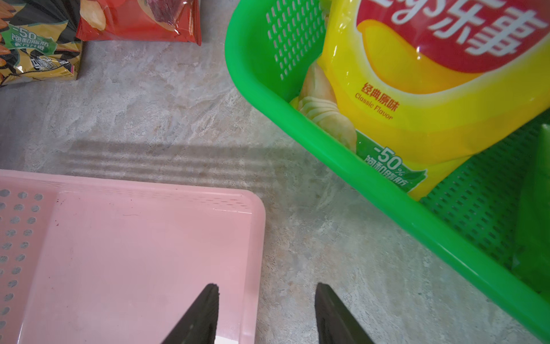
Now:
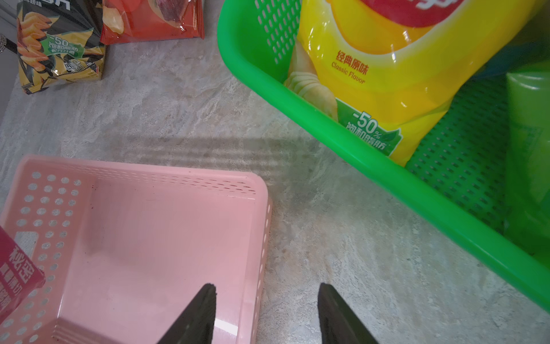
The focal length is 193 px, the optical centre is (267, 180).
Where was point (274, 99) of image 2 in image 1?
[294, 131]
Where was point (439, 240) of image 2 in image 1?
[449, 273]
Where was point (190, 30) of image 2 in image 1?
[185, 35]
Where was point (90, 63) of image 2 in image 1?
[64, 61]
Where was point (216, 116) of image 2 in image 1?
[214, 131]
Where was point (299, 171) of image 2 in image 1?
[305, 196]
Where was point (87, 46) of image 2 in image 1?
[59, 41]
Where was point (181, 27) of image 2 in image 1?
[175, 31]
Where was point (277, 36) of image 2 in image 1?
[285, 52]
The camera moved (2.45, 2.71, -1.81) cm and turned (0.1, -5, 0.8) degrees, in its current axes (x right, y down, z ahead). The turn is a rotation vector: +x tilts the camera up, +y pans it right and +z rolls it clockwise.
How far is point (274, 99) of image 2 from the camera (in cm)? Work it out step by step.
Same point in image 1: (294, 131)
Lens distortion: small, but non-square pixels can throw off triangulation
Depth ≈ 15.2 cm
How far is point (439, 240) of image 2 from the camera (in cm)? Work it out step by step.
Same point in image 1: (449, 273)
Lens distortion: small, but non-square pixels can throw off triangulation
Depth ≈ 18.6 cm
